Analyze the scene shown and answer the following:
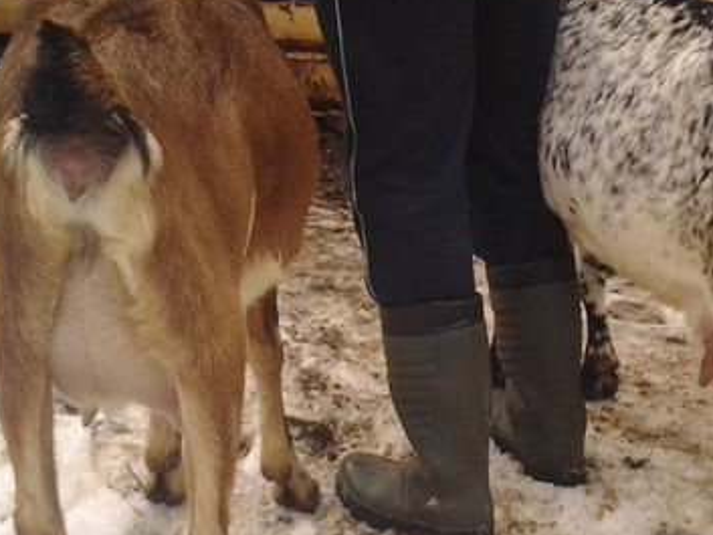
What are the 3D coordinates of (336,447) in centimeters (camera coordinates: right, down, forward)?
(-5, 50, 294)

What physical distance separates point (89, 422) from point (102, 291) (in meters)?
0.90

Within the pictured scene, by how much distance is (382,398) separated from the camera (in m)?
3.15

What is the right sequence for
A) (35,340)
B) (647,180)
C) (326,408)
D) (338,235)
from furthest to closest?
(338,235) > (326,408) > (647,180) > (35,340)

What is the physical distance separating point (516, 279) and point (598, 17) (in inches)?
29.0

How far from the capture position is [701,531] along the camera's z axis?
2.56 meters

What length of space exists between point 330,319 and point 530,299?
3.66 ft

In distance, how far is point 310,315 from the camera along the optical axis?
3618 mm

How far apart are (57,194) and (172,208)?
189 millimetres

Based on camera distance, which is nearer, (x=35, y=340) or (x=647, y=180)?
(x=35, y=340)

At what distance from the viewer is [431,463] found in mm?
2469

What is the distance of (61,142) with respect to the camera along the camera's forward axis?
1.67 m

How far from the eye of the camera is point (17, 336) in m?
1.82

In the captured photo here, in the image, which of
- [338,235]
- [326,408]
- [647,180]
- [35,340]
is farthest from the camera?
[338,235]

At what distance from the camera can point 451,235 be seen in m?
2.33

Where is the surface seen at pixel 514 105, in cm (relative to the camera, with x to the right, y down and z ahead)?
(40, -41, 257)

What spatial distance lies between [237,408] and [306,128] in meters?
0.85

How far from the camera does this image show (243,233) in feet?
6.71

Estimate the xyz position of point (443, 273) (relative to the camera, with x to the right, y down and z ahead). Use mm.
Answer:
(197, 13, 2334)

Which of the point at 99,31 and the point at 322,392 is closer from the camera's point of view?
the point at 99,31

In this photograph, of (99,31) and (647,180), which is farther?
(647,180)

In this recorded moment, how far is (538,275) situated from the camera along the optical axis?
262 centimetres

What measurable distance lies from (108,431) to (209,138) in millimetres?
1230
